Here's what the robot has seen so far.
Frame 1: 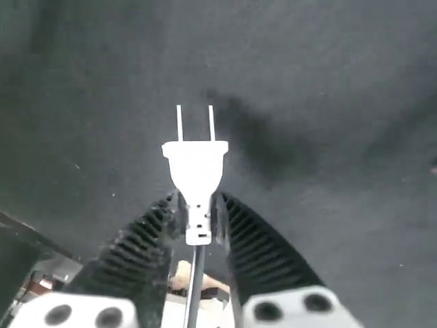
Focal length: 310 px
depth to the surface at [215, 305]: 9 inches
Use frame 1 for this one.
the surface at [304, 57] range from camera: 5 inches
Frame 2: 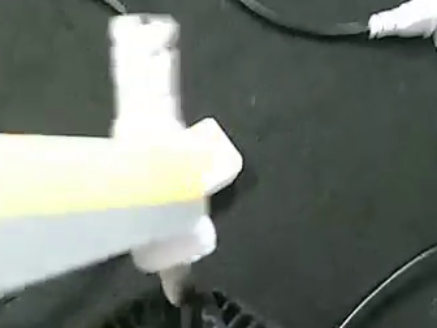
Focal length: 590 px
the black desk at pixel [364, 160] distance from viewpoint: 12 inches
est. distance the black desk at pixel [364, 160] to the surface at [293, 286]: 3 inches
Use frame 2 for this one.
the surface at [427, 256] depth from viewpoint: 12 inches
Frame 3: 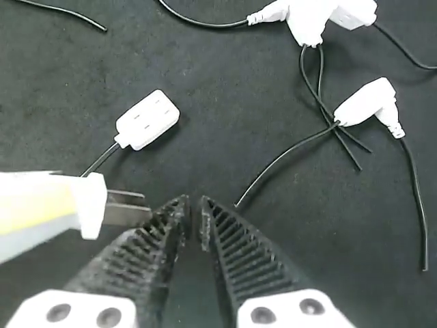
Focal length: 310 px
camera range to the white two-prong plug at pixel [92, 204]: 4 inches
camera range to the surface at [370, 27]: 13 inches
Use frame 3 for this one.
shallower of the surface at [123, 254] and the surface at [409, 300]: The surface at [123, 254]
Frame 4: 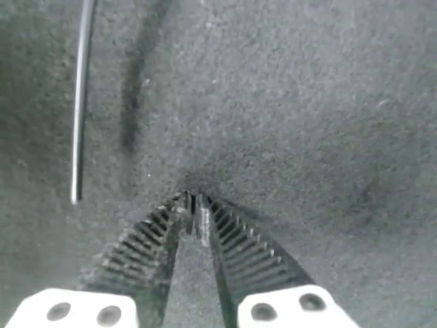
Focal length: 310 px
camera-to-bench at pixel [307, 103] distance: 4 inches
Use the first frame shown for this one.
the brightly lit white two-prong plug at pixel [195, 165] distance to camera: 5 inches
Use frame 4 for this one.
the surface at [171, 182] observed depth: 5 inches
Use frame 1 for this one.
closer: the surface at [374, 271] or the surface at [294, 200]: The surface at [294, 200]
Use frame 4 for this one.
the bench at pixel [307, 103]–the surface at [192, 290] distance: 4 inches
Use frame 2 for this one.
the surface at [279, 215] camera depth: 12 inches
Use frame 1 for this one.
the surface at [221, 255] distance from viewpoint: 8 inches
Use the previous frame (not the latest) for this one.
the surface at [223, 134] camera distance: 11 inches
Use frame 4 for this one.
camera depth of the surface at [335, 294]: 5 inches
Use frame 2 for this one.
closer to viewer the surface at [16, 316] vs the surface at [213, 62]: The surface at [16, 316]
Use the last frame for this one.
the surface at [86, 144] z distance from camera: 4 inches
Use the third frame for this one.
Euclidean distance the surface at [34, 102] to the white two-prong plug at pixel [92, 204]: 9 inches
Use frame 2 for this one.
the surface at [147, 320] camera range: 4 inches
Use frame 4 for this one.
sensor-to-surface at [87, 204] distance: 5 inches
